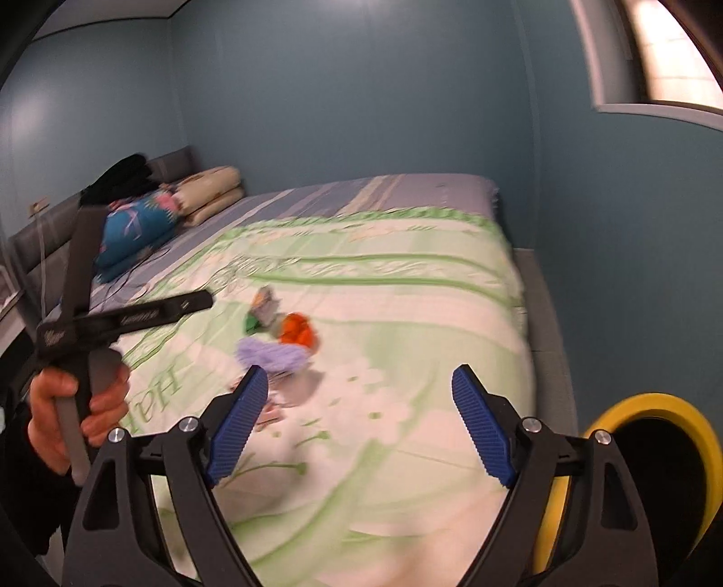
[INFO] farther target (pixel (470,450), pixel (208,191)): Pixel (208,191)
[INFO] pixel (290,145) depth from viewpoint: 168.6cm
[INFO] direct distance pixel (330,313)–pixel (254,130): 190.1cm
